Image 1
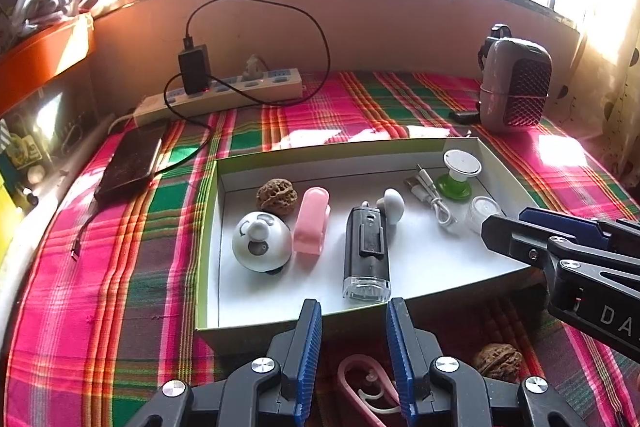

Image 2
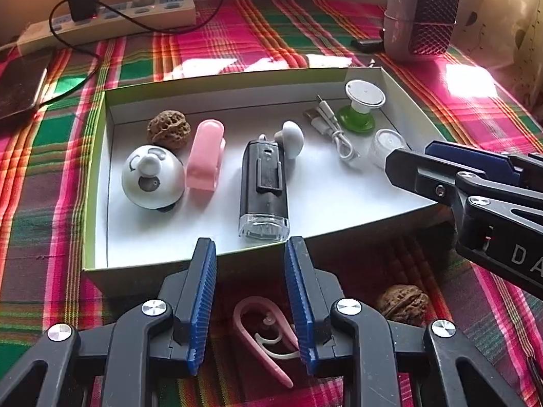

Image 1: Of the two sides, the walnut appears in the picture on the right.
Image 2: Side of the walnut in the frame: right.
